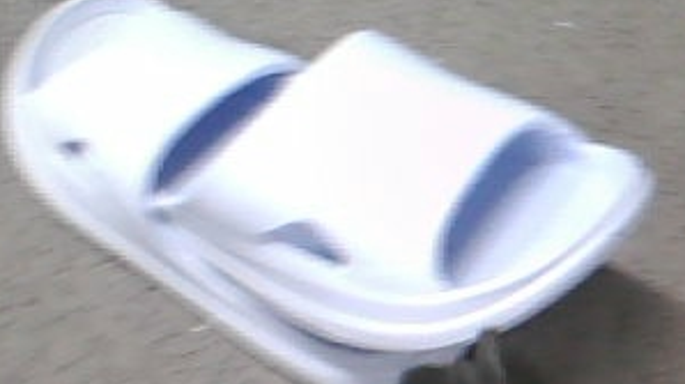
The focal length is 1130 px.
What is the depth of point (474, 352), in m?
0.331
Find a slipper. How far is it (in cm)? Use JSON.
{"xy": [362, 210], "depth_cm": 35.1}
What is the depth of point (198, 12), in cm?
55.3
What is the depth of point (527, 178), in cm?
36.8
